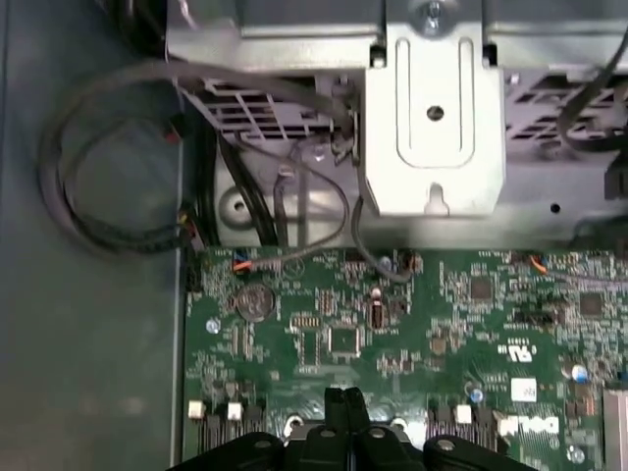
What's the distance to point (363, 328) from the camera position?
21.2cm, roughly.

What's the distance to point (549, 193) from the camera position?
22.4cm, roughly.

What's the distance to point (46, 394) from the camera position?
11.7cm, roughly.

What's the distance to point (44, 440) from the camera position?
11.6cm, roughly.

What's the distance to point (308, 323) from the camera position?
21.3cm, roughly.

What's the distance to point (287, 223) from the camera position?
23.3cm, roughly.

